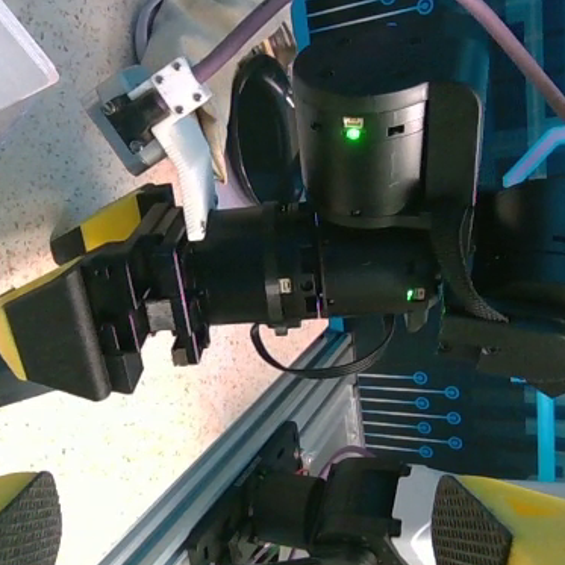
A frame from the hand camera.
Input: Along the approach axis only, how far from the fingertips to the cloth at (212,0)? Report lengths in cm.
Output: Around 40.4 cm to go.
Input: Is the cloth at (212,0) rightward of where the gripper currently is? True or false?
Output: false
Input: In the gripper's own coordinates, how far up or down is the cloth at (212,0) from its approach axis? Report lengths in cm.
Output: Go 6.4 cm up.
